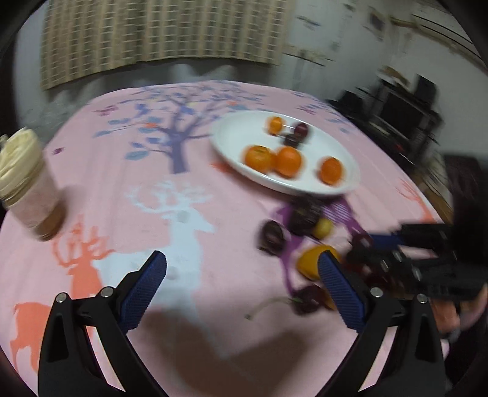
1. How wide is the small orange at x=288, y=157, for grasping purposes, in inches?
1.4
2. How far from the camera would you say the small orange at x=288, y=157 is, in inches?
9.5
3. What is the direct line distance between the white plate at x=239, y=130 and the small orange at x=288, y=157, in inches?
5.4
